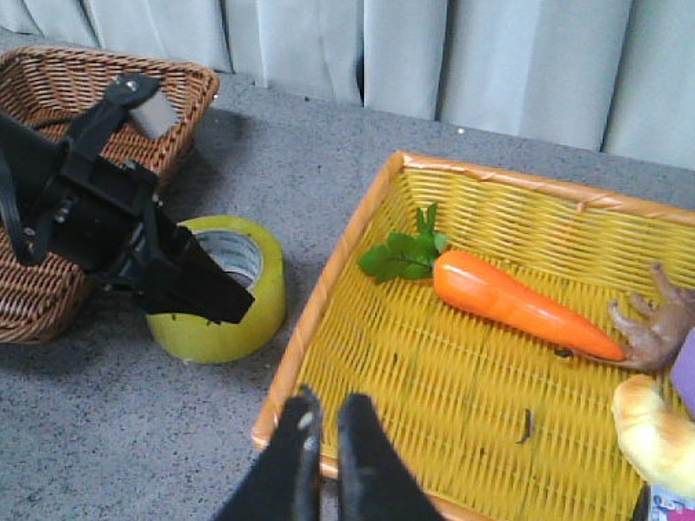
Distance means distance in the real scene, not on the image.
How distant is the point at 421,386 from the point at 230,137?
1.145 feet

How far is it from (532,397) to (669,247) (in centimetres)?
15.6

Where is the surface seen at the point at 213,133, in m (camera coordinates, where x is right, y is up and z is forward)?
(-0.139, 0.132, 0.693)

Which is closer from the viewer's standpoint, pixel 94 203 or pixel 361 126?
pixel 94 203

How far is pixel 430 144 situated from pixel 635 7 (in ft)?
0.685

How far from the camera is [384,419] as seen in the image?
44.9 centimetres

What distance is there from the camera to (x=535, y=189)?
1.732ft

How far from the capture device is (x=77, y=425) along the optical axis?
46.0cm

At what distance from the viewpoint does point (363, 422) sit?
9.9 centimetres

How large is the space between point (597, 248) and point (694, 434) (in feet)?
0.539

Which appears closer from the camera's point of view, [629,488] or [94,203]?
[94,203]

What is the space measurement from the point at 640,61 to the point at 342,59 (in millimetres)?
273

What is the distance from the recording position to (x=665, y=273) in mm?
510

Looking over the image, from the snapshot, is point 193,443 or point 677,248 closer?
point 193,443

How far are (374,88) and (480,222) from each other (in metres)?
0.222

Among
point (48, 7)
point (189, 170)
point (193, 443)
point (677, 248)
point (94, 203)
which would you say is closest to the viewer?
point (94, 203)

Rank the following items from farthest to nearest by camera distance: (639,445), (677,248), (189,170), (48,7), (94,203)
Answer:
(48,7), (189,170), (677,248), (639,445), (94,203)

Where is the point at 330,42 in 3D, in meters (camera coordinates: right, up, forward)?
(-0.017, 0.216, 0.667)

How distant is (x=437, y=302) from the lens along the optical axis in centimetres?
52.3

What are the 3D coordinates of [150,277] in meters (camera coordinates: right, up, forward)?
(-0.105, -0.009, 0.357)

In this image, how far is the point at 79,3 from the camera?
769mm

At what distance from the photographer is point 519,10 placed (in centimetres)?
59.8

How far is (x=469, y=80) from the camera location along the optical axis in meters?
0.673
